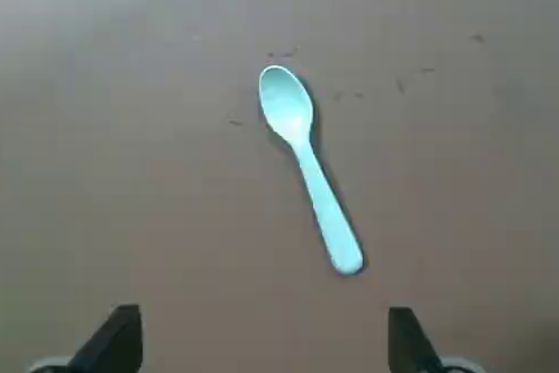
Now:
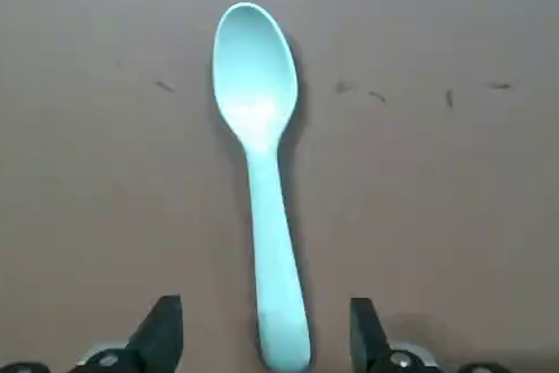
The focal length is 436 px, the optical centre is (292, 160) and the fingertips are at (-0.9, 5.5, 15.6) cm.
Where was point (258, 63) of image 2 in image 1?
[287, 97]
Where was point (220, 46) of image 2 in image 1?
[263, 92]
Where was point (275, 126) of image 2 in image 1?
[305, 129]
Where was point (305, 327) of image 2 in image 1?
[354, 239]
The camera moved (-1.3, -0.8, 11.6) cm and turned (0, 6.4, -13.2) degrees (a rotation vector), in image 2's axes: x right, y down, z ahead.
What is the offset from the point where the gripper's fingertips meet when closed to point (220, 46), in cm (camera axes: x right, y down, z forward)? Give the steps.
Same point in image 1: (263, 92)
Lens distortion: small
Without the rotation = (263, 92) rotated by (0, -6.4, 13.2) degrees = (231, 81)
Shift in y = 81 − 46 = 35 px
Pixels from centre = 81 − 160 = -79 px
Depth = (focal length × move down − pixels from centre × move ahead) ÷ shift = (436 × (-0.8) − (-79) × 11.6) ÷ 35 = (-348.8 − (-916.4)) ÷ 35 = 567.6 ÷ 35 = 16.2 cm
Right of the camera = (x − centre x) × depth ÷ focal length = (220 − 292) × 16.2 ÷ 436 = -2.7 cm
Down from the camera = (y − centre y) × depth ÷ focal length = (46 − 160) × 16.2 ÷ 436 = -4.2 cm
Offset = (right, down, depth) − fingertips = (-2.7, -4.2, 16.2) − (-0.9, 5.5, 15.6) = (-1.8, -9.7, 0.6) cm
Is that point where the fingertips would close? no
